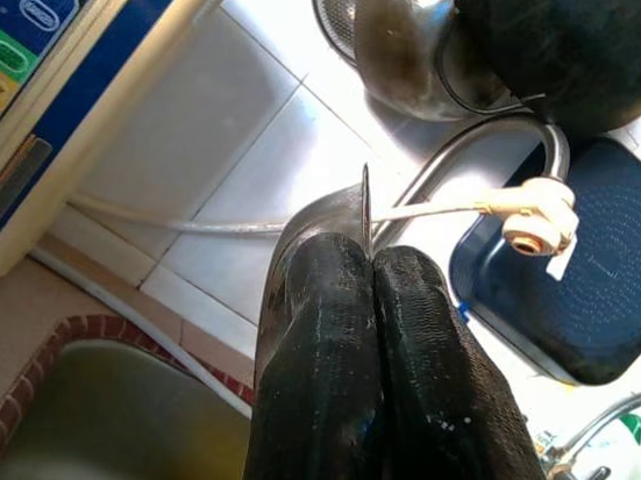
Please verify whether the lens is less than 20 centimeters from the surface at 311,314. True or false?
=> True.
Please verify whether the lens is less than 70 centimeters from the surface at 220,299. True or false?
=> True.
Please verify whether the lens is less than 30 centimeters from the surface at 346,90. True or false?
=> False.
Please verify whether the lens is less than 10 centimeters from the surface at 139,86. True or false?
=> False.
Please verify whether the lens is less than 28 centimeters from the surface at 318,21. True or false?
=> False.
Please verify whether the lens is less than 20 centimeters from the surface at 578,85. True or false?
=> False.
